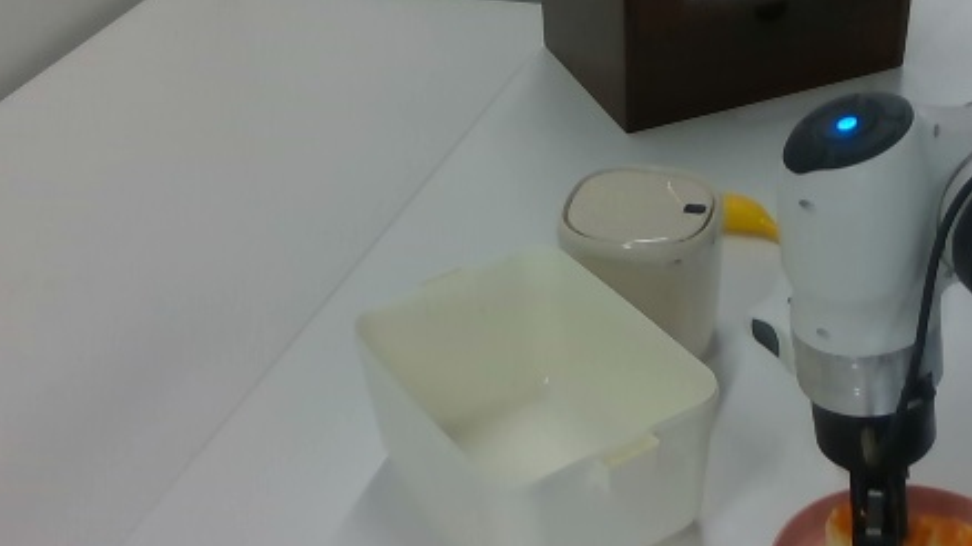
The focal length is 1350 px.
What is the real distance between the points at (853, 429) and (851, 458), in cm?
2.5
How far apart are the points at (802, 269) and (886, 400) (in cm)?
10.1
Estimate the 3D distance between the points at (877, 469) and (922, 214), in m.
0.182
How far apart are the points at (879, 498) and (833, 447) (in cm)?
4.6
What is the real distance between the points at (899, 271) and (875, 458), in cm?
14.4
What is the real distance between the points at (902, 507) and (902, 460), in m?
0.049
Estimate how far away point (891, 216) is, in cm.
71.8
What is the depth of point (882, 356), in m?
0.771
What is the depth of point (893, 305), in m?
0.753
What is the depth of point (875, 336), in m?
0.764
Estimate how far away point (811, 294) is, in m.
0.761
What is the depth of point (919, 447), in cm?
83.1
